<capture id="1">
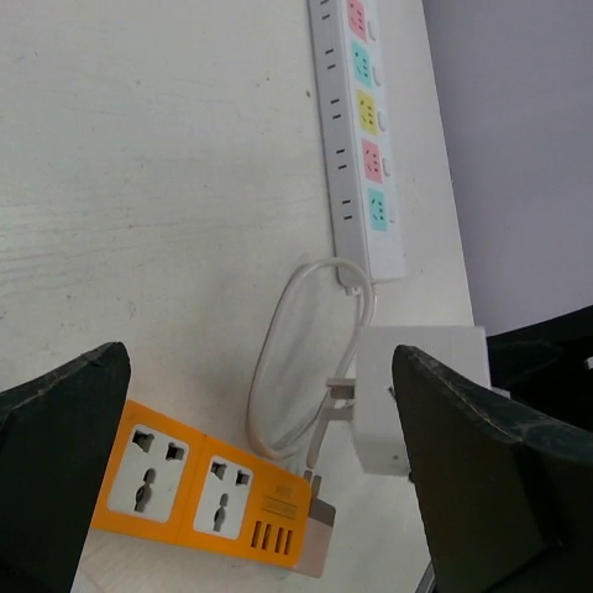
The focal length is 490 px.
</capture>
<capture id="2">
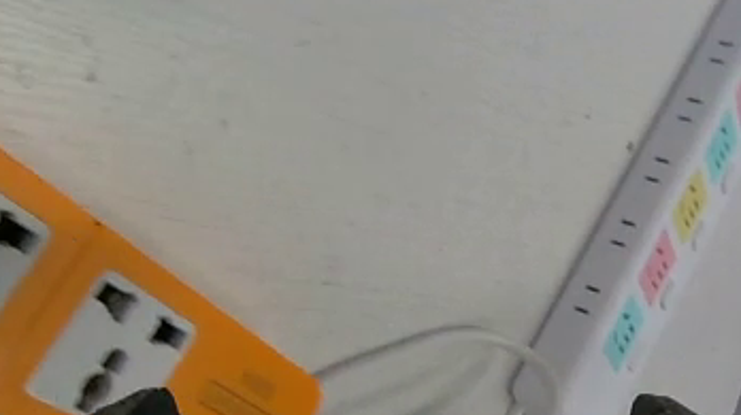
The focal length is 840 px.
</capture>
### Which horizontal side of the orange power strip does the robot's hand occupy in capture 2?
right

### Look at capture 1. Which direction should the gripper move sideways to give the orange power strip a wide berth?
right

